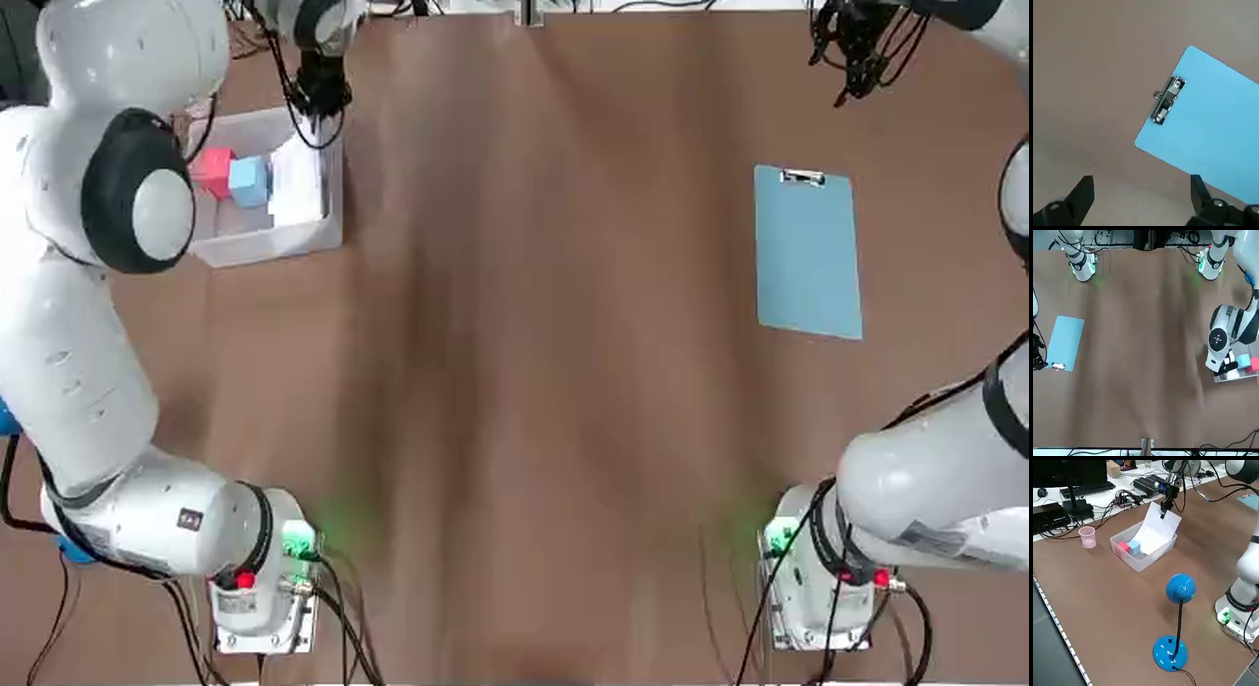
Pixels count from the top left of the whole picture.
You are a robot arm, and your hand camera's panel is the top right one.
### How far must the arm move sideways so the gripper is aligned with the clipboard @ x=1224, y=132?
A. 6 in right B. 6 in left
A.

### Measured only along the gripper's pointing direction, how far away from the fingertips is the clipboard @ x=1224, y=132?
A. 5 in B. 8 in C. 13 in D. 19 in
B.

